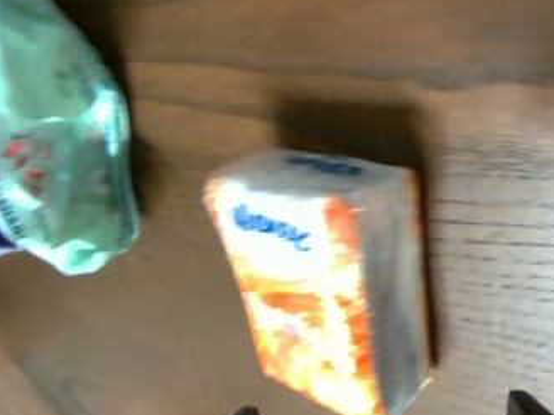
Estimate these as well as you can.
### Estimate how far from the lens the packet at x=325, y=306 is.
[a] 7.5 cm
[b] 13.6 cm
b

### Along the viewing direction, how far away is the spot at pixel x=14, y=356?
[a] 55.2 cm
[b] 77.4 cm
a

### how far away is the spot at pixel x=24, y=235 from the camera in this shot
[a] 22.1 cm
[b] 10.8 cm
a

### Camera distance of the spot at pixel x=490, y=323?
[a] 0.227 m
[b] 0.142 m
b

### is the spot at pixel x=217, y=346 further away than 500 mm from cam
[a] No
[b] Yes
a

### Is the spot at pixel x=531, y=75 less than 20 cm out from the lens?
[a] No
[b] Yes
b

